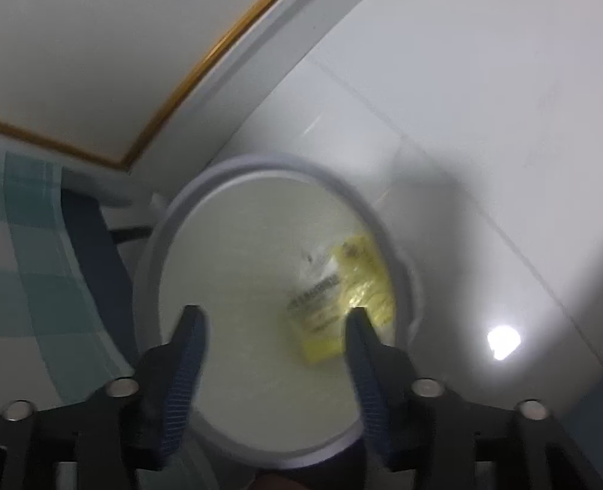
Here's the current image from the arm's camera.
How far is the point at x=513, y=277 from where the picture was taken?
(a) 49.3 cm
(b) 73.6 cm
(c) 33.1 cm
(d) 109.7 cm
c
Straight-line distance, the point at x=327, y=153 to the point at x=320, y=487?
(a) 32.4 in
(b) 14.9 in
b
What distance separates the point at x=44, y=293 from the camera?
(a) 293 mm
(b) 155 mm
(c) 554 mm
a
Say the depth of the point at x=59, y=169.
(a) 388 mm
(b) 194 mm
a
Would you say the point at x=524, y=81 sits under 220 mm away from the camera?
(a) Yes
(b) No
b
